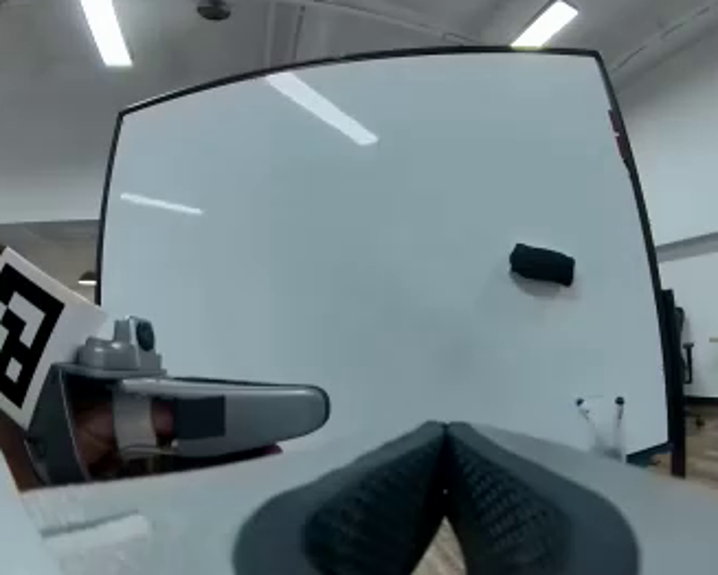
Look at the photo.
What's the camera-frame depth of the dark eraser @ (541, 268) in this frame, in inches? 19.9 inches.
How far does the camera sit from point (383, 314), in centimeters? 58.8 centimeters.
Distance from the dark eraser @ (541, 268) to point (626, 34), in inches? 124.2 inches.
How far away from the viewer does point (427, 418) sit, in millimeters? 558 millimeters.
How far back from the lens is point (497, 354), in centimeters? 54.3 centimeters.
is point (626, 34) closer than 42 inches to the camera Nope.
